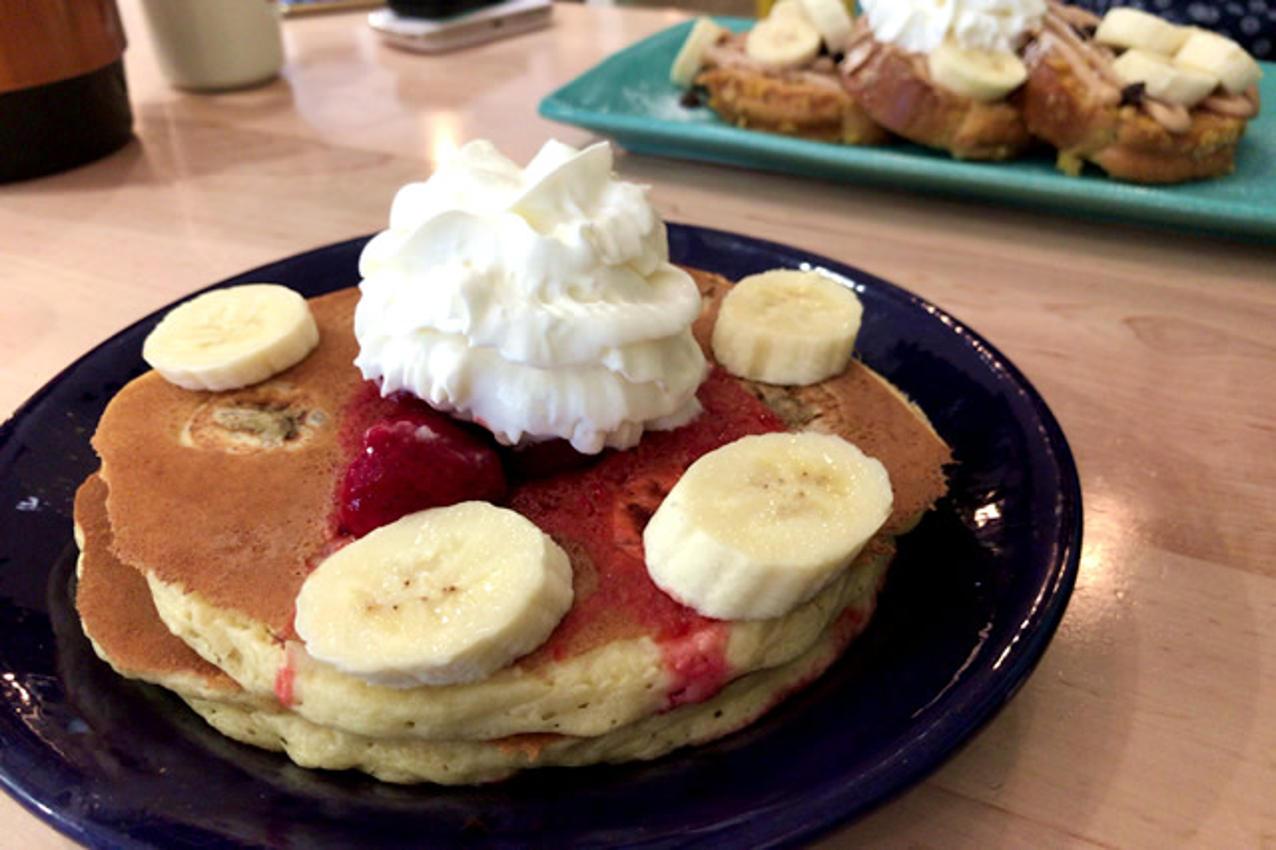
Input: Give me the depth of the whipped cream dollop located at (531, 302). [m] Digits only.
Output: 0.262
Input: I'm checking: the strawberry piece located at (415, 471) further than 0.6 m from the camera?
Output: No
Input: Tell me which of pixel (599, 408) and pixel (1225, 463) sits nearer to the lens.
Output: pixel (599, 408)
